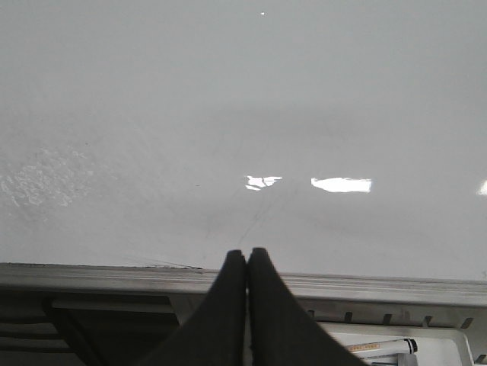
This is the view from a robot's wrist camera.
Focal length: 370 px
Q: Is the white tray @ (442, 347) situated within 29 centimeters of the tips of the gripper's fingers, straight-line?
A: No.
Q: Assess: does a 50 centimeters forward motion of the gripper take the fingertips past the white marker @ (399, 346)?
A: Yes.
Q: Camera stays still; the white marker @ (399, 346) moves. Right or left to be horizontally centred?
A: Left.
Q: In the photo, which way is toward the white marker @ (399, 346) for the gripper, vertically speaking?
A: Down.
